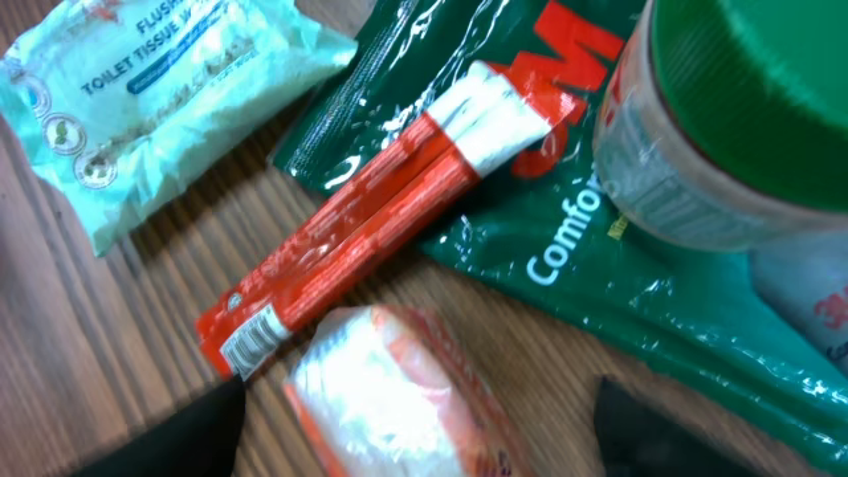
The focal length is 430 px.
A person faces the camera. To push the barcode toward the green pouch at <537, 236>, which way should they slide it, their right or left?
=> Left.
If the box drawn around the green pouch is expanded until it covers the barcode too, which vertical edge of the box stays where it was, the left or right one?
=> Right.
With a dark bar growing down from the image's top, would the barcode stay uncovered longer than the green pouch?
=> Yes.
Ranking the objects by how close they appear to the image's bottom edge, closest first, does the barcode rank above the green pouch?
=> Yes.
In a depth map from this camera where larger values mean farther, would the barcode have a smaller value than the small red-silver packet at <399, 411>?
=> No.
